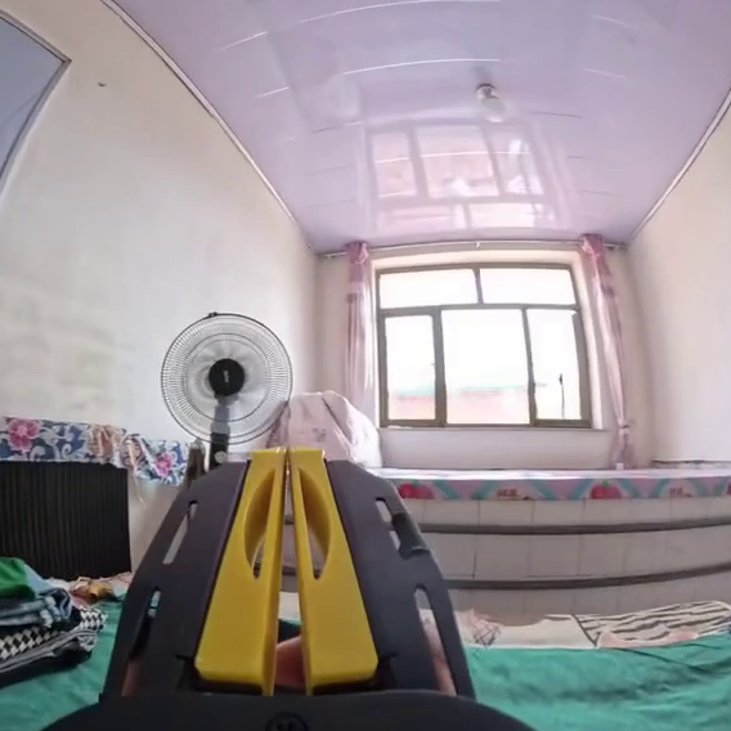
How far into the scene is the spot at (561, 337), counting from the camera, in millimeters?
3964 mm.
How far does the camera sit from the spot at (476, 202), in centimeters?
Approximately 371.8 cm.
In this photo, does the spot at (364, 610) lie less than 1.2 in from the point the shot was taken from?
no
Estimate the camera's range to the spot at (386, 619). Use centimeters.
About 5.8 cm from the camera.
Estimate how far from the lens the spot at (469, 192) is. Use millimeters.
3599 mm.
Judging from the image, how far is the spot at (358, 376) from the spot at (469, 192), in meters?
Just about 2.272 m.
